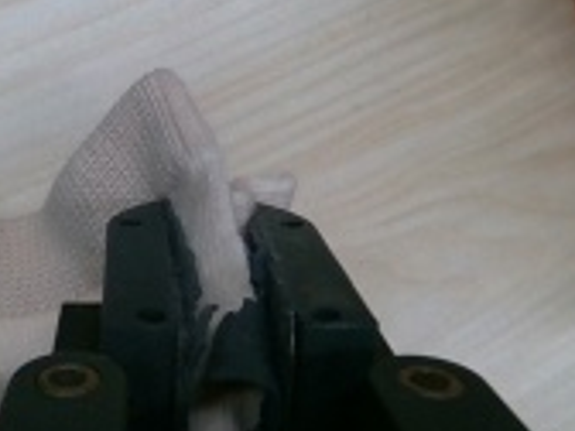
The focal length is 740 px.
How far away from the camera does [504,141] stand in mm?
235

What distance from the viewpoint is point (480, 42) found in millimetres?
236

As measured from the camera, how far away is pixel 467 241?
230 mm

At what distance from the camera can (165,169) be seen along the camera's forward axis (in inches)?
4.82

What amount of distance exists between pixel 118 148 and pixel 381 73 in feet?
0.39

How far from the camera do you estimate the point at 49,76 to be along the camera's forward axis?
0.686ft

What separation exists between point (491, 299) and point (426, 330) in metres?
0.02

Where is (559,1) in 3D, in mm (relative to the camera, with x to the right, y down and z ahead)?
(79, -64, 241)

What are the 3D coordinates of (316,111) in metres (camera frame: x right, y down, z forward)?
(0.007, -0.031, 0.224)

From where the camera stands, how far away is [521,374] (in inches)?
9.03

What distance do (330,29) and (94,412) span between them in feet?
0.59

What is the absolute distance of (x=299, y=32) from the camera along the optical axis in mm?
225

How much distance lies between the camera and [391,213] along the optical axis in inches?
8.90

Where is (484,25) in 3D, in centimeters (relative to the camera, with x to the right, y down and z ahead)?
(5.6, -5.6, 23.7)

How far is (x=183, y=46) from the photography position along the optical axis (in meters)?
0.22

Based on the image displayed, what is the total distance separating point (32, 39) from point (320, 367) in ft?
0.54

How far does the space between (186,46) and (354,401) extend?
158mm
